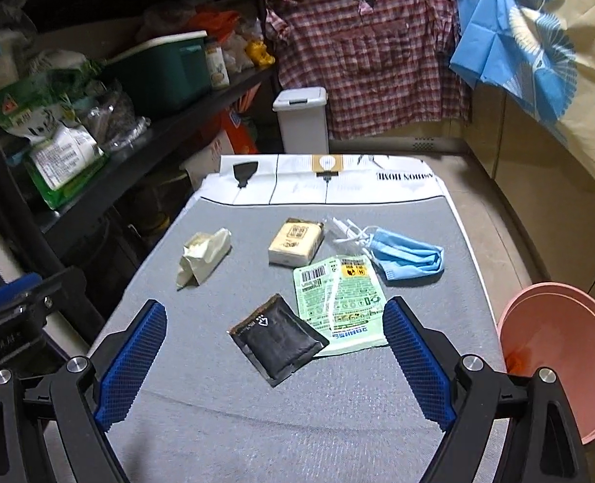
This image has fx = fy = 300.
Work out whether the black sachet located at <278, 341> or the white lidded bin located at <303, 120> is the more distant one. white lidded bin
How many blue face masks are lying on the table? There is one blue face mask on the table.
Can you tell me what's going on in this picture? Two dark gripper arms with blue pads reach over a grey-covered board holding a few packets, a crumpled wrapper and a face mask, in a cluttered room with shelves and hanging fabric.
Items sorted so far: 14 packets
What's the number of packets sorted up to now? So far, 14 packets have been sorted.
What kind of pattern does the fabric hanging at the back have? It has a red and white checked pattern with dark lines.
